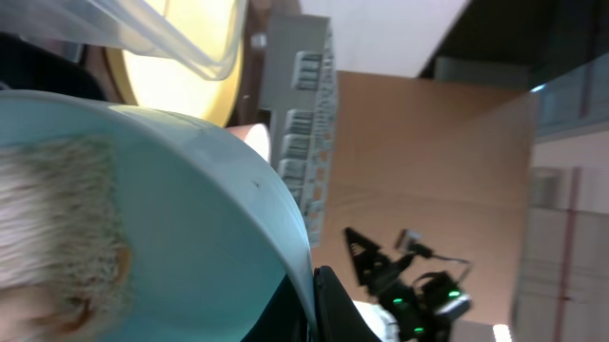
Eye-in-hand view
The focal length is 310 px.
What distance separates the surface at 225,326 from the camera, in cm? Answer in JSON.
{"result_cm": 13.6}
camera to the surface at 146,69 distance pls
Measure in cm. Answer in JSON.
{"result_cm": 22.4}
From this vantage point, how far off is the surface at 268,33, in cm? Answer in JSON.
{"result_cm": 50.0}
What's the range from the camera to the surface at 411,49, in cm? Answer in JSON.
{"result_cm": 91.3}
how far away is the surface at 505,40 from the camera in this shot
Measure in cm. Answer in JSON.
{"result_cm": 105.2}
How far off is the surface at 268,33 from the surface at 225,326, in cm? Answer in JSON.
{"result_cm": 46.7}
